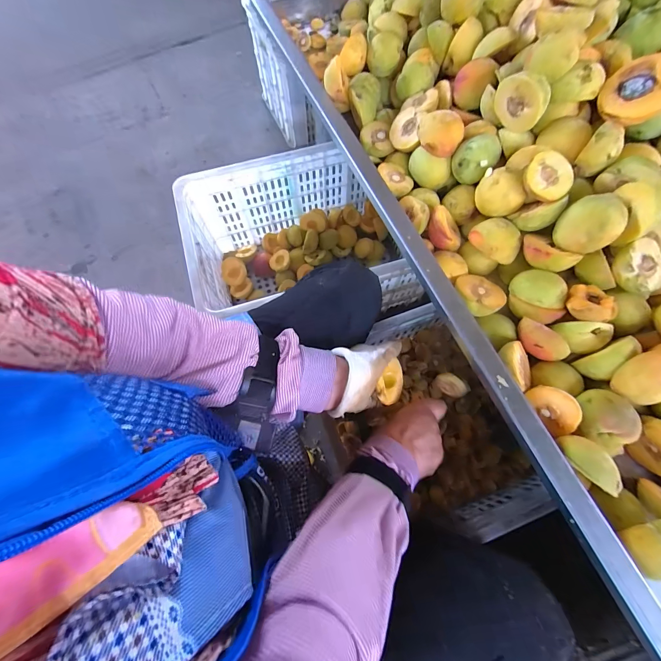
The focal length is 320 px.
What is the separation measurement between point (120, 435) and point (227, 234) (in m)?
0.798

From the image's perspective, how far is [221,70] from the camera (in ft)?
4.230

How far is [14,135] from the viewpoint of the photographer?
1257mm

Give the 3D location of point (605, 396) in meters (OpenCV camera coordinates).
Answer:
(0.296, 0.071, 0.341)

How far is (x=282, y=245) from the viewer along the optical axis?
2.948 feet

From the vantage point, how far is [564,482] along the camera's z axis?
0.996ft

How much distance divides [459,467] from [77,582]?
1.828 ft

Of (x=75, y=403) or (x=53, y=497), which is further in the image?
(x=75, y=403)

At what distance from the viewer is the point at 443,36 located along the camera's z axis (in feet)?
1.620

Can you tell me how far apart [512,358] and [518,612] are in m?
0.229

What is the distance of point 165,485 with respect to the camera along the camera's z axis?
0.163m

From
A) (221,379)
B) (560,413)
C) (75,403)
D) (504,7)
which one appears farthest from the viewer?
(504,7)

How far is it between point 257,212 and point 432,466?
73.4cm

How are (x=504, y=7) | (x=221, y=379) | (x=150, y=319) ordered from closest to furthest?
(x=150, y=319) < (x=221, y=379) < (x=504, y=7)

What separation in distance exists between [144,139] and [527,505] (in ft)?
5.087

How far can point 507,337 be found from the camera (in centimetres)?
38.9

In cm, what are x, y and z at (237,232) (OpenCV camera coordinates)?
(-25.6, -27.0, 87.4)

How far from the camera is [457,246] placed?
43.7 centimetres

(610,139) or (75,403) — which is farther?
(610,139)

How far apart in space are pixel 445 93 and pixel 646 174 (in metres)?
0.294

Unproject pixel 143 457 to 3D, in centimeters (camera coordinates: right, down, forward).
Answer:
(-9.3, 6.3, 15.8)

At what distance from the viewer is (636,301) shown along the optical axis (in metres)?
0.376

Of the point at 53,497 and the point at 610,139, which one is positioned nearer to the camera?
the point at 53,497
